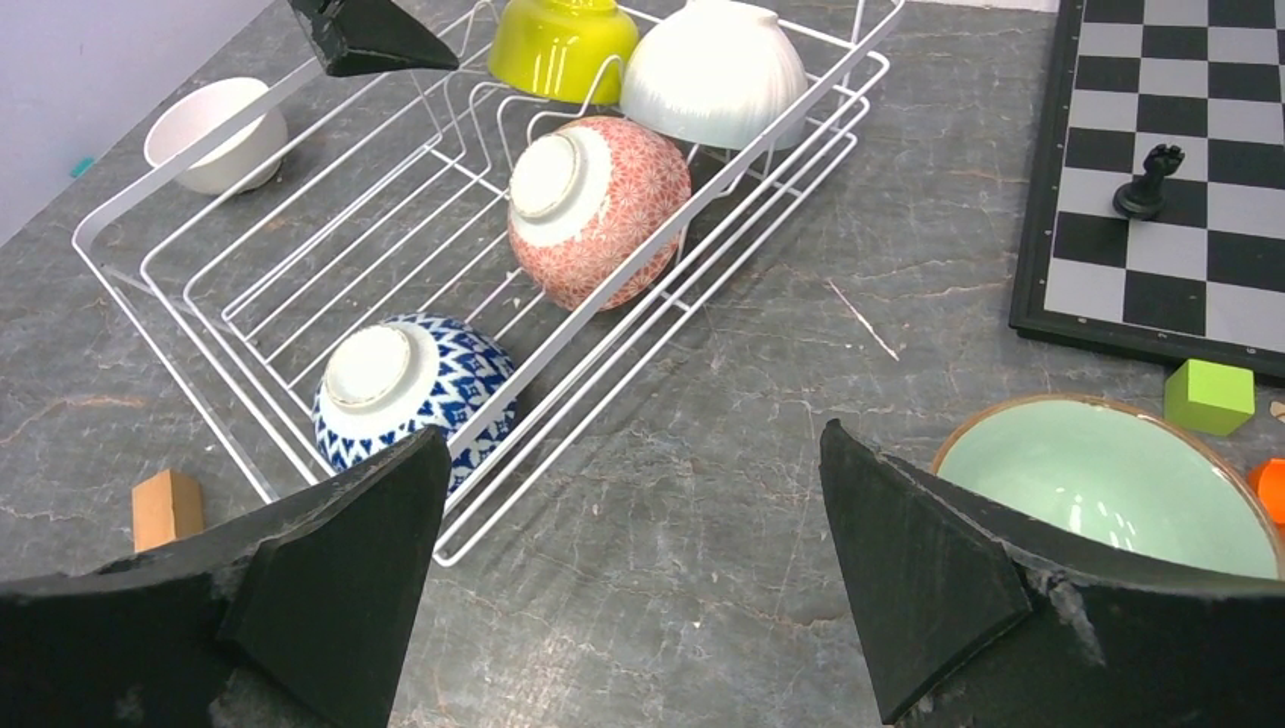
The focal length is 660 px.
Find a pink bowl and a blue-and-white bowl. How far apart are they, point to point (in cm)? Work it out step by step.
Pink bowl: at (600, 185), depth ≈ 33.4 cm
Blue-and-white bowl: at (417, 370), depth ≈ 33.0 cm
Gap in the image plane ≈ 13.2 cm
Depth gap = 33.4 - 33.0 = 0.4 cm
Straight-line distance = sqrt(gap in the image plane^2 + depth gap^2) = sqrt(13.2^2 + 0.4^2) = 13.2 cm
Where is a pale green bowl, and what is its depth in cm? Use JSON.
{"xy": [1082, 461], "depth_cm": 27.5}
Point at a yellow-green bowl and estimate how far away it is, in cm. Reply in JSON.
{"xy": [559, 37], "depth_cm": 42.1}
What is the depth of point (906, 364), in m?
0.362
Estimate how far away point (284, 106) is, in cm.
61.9
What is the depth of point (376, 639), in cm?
10.9
